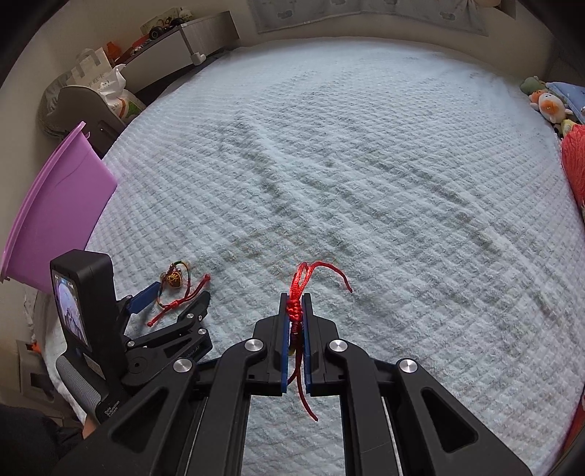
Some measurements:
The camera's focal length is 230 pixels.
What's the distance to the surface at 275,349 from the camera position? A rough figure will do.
I'd estimate 7 centimetres.
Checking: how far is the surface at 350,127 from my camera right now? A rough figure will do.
Somewhere near 31 centimetres.
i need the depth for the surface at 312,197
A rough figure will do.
Estimated at 25 centimetres.
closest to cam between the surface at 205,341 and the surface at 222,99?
The surface at 205,341, by the look of it.
